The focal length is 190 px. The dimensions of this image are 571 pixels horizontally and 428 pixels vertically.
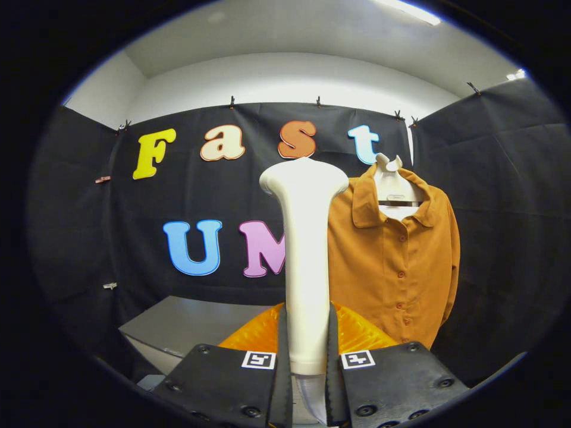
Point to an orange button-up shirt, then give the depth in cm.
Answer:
(395,261), 37.9 cm

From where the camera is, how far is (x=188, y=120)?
0.867 meters

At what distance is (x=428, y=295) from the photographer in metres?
0.369

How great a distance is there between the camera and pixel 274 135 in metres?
0.934

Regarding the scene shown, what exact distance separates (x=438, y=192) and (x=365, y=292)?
1.187 ft

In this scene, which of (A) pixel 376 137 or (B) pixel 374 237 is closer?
(B) pixel 374 237

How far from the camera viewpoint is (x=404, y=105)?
1.050 meters

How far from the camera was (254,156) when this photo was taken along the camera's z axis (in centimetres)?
91.5

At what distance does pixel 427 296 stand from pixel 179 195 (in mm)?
1079

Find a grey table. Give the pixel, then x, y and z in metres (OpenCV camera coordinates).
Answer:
[187, 324], at (-0.279, 0.331, 0.393)

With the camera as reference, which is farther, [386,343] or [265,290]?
[265,290]

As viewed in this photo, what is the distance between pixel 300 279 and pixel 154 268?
1030 millimetres

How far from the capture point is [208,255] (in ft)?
2.845

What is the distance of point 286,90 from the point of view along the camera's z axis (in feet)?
3.150

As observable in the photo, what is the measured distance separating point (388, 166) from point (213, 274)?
893 mm

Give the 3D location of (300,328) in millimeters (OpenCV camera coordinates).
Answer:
(7, 80, 100)

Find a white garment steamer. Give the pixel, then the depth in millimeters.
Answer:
(306, 249), 127 millimeters

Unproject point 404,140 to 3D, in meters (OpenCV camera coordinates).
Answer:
(0.768, -0.577, 1.029)

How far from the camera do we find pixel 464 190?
62.1 centimetres

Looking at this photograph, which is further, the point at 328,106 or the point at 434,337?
the point at 328,106

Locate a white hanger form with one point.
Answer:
(395, 187)
